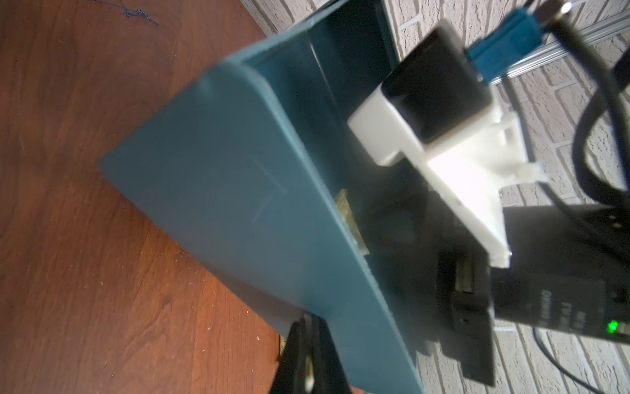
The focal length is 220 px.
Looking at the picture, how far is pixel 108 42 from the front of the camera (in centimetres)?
21.2

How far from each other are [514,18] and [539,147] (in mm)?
709

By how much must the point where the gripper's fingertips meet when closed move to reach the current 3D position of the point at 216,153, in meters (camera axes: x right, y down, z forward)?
(-0.024, -0.061, -0.040)

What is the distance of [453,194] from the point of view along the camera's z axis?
3.57 inches

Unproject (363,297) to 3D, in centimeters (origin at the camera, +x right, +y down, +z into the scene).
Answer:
(1.8, 3.1, 7.6)

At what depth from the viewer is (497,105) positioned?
7.8cm

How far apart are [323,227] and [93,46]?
0.28 meters

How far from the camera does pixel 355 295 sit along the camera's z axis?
77 millimetres

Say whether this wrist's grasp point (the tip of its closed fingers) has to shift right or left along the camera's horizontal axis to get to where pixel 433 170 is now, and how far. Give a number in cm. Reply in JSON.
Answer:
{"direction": "right", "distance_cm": 4.9}

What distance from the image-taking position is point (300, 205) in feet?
0.20

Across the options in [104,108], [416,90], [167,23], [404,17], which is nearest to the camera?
[416,90]

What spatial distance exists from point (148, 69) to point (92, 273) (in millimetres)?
201

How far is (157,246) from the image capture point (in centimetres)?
20.5

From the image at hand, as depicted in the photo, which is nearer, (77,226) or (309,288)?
(309,288)

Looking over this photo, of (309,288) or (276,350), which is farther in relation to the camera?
(276,350)

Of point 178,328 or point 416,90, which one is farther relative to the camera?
point 178,328

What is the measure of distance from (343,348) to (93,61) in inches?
11.50

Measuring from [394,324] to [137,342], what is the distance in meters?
0.20

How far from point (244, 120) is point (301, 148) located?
1.4cm

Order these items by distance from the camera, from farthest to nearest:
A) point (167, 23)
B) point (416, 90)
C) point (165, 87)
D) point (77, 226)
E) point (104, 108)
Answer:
point (167, 23) > point (165, 87) > point (104, 108) > point (77, 226) > point (416, 90)

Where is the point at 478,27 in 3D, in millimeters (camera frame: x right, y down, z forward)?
(401, -392, 528)

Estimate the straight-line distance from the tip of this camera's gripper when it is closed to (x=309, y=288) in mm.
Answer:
21

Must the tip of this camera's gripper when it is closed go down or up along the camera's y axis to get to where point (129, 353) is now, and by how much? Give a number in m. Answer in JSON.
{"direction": "down", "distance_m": 0.060}

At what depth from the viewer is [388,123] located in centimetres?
9.0

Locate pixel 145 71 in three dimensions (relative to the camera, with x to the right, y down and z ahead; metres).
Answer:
(-0.177, -0.131, 0.236)

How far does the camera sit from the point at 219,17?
1.213 ft

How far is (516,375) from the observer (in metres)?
0.48
